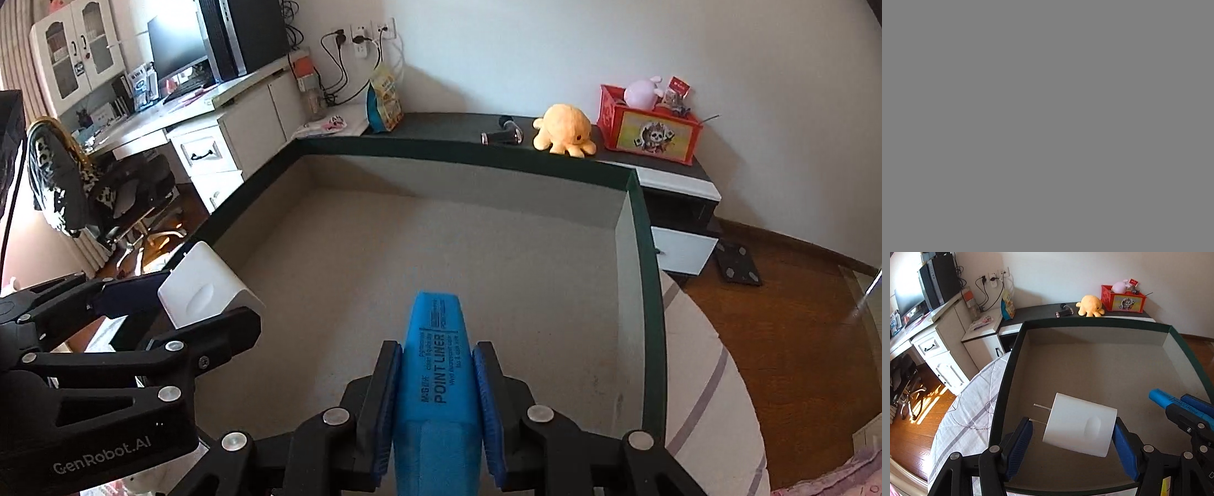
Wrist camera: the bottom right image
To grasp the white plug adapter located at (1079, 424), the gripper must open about 5 cm.
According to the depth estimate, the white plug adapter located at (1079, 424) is 10 cm from the camera.
